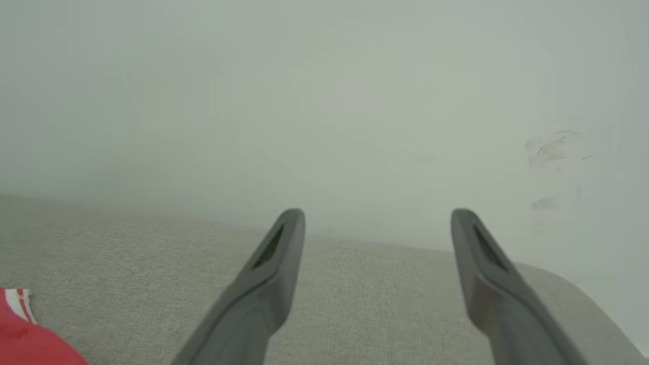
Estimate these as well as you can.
<question>Range to the point at x=119, y=50? Answer in metres.</question>
<answer>About 0.559 m.</answer>
<question>is there a plain white wall here</question>
<answer>yes</answer>
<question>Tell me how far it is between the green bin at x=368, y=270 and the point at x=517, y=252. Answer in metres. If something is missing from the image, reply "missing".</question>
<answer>missing</answer>
<question>Of the point at x=57, y=158 and the point at x=585, y=53, which one is farther from the camera?</question>
<answer>That's the point at x=57, y=158.</answer>
